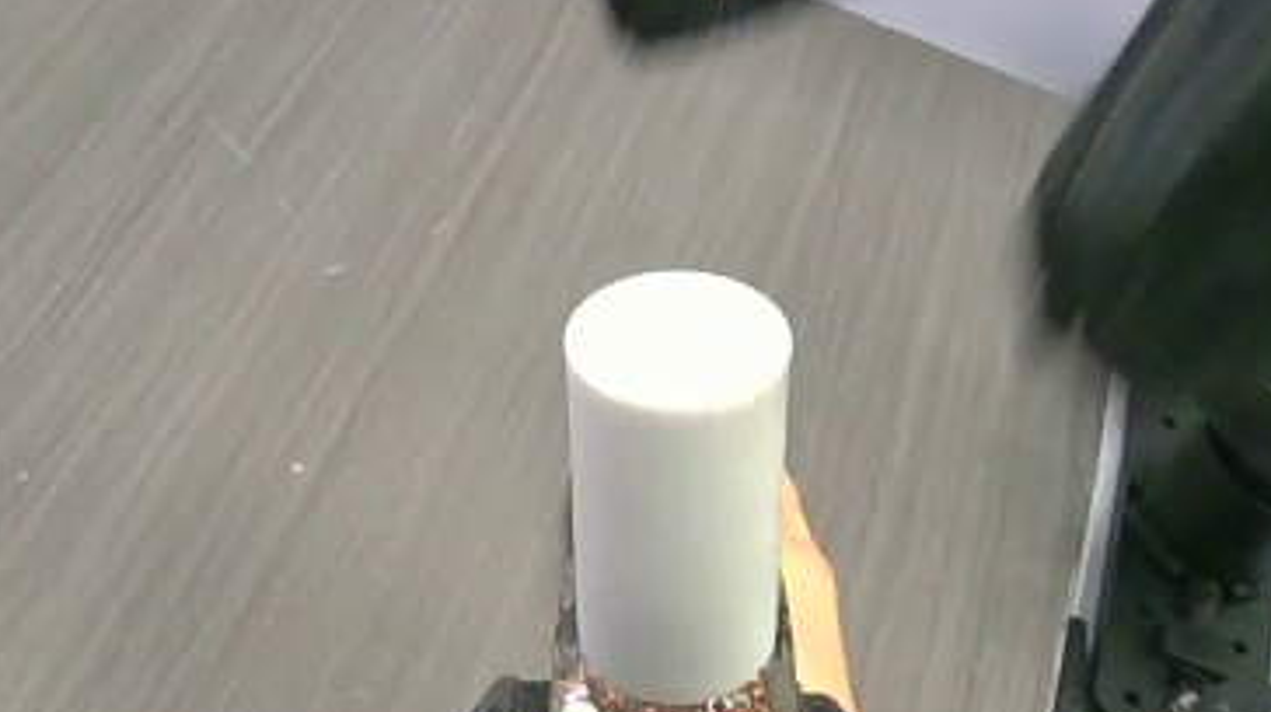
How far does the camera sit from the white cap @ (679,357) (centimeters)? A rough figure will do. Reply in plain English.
The distance from the camera to the white cap @ (679,357) is 9 cm.
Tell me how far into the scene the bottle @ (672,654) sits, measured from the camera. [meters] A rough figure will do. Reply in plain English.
The bottle @ (672,654) appears at a camera distance of 0.10 m.
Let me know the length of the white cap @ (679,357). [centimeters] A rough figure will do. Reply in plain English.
End to end, the white cap @ (679,357) spans about 3 cm.
